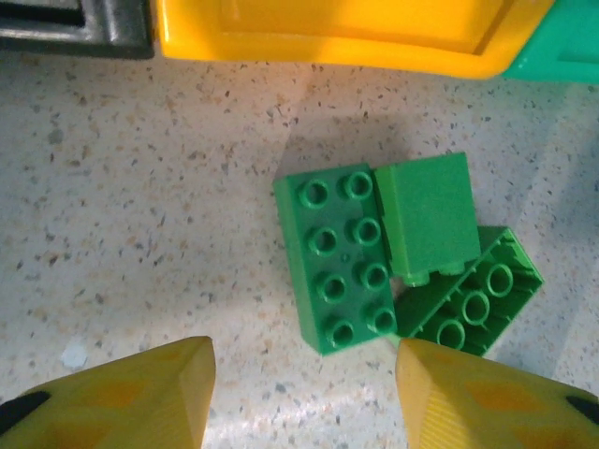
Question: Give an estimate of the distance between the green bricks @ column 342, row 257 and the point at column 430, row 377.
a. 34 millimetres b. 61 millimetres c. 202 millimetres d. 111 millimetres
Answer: b.

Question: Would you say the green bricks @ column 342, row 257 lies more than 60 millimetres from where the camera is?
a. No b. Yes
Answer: b.

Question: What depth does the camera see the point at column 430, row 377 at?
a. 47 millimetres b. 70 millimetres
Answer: b.

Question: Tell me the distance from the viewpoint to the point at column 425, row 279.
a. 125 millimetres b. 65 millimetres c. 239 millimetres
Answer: a.

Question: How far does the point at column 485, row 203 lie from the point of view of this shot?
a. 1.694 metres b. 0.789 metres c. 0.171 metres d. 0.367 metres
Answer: c.

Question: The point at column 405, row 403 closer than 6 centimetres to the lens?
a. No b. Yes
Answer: a.

